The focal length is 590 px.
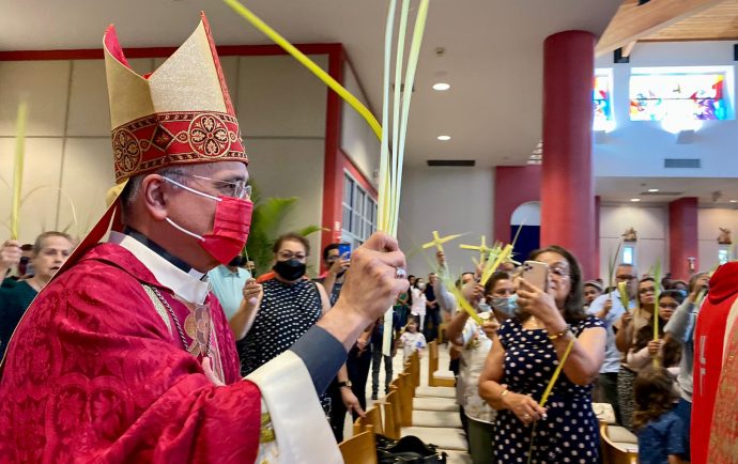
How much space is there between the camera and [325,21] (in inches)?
254

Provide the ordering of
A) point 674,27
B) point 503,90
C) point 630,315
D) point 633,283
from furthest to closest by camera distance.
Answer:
point 674,27, point 503,90, point 633,283, point 630,315

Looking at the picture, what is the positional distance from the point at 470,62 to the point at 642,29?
7.49ft

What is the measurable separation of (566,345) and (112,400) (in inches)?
61.4

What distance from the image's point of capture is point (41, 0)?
6.00 meters

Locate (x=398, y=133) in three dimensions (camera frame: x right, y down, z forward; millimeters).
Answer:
(52, -175, 1041)

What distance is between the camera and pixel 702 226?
17.3 m

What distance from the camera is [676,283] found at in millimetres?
7027

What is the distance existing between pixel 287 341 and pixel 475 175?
40.6 ft

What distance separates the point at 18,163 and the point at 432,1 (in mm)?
4517

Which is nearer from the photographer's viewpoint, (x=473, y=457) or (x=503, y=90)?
(x=473, y=457)

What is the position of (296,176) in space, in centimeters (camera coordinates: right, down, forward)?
(-89, -68, 725)

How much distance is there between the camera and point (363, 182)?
376 inches

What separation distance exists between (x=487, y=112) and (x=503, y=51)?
2.75 m

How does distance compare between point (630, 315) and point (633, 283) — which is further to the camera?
point (633, 283)

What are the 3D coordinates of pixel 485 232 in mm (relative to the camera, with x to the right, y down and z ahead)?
(2872, 13, 14523)

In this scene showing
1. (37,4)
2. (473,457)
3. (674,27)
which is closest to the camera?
(473,457)

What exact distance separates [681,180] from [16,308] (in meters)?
14.4

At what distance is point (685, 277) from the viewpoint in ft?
54.7

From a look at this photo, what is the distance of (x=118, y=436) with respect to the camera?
79 cm

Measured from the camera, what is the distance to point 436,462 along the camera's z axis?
7.39ft

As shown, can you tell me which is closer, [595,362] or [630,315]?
[595,362]

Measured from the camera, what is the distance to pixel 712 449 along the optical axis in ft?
3.27
